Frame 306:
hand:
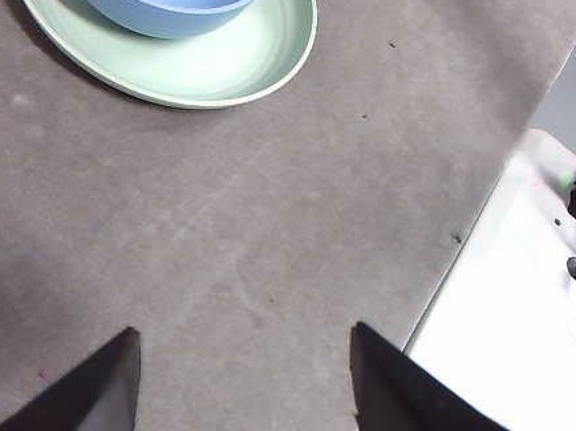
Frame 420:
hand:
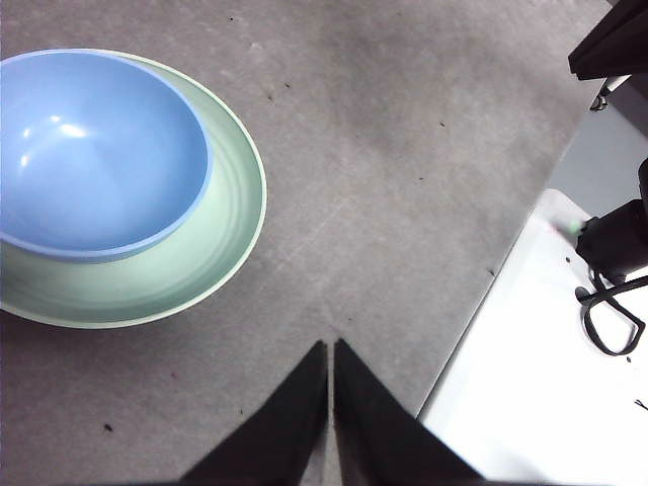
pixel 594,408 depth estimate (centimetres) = 39.8
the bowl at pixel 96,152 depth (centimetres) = 28.8
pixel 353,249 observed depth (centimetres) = 37.1
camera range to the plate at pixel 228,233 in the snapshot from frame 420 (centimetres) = 29.8
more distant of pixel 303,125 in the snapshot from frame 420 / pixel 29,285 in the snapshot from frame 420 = pixel 303,125 in the snapshot from frame 420
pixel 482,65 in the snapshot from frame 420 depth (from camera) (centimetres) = 54.9
